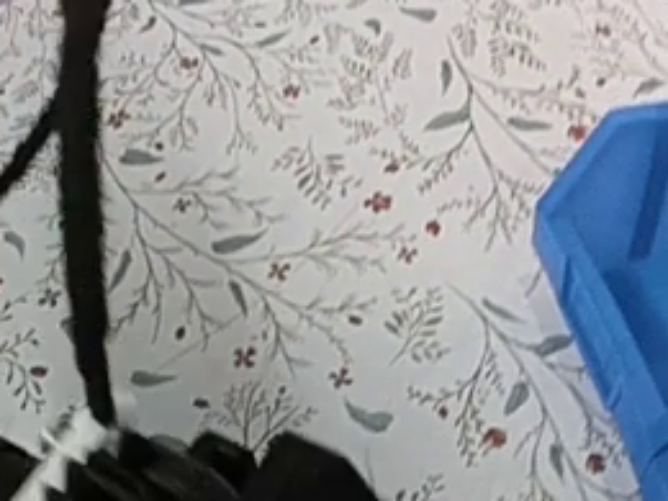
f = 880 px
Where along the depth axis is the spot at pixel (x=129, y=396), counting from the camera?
421 millimetres.
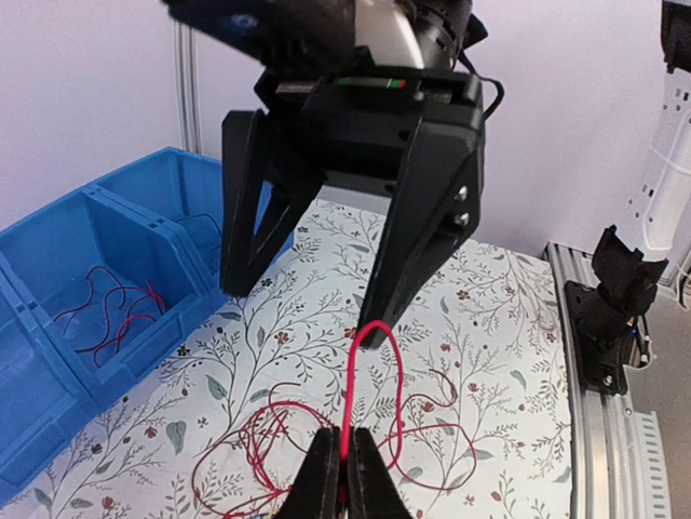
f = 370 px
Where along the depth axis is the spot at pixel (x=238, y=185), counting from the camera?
148 millimetres.
